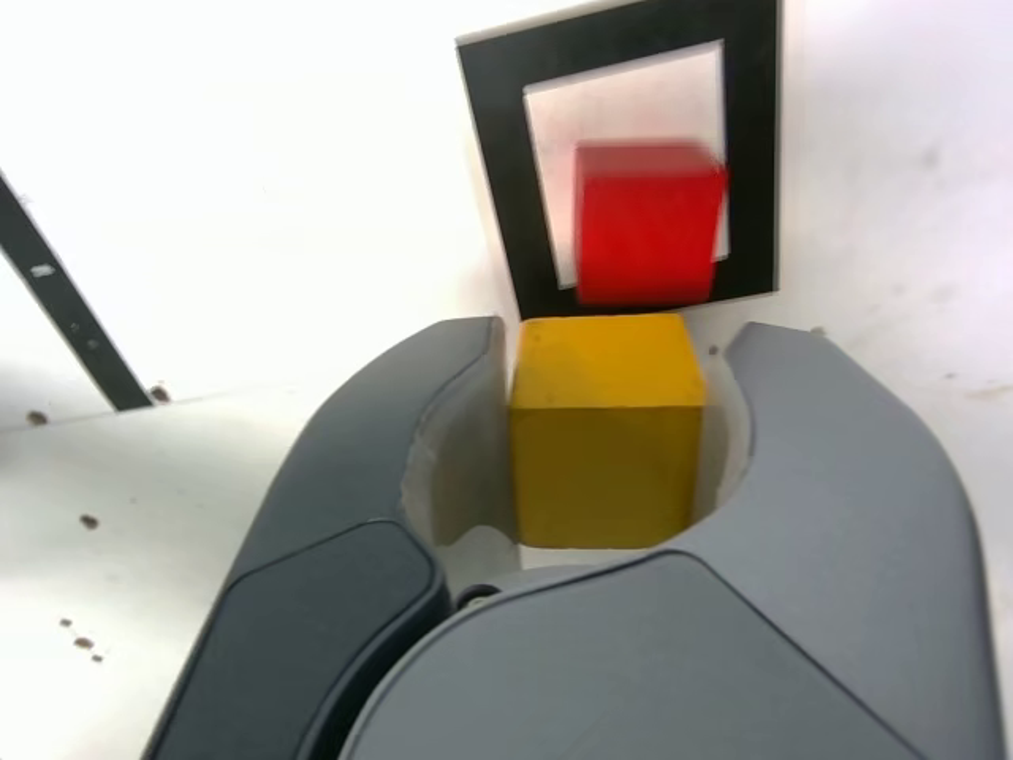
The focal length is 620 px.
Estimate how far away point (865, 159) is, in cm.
20.3
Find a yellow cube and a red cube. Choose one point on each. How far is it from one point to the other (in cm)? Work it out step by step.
Yellow cube: at (607, 431), depth ≈ 11.6 cm
Red cube: at (649, 197), depth ≈ 17.5 cm
Difference across the image ≈ 6.5 cm
Depth difference = 17.5 − 11.6 = 5.9 cm
Total distance = √(difference across the image² + depth difference²) = √(6.5² + 5.9²) = 8.8 cm
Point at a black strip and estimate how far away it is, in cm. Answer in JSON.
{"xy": [22, 244], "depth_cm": 23.5}
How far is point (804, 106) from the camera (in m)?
0.195
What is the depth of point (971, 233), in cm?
21.5
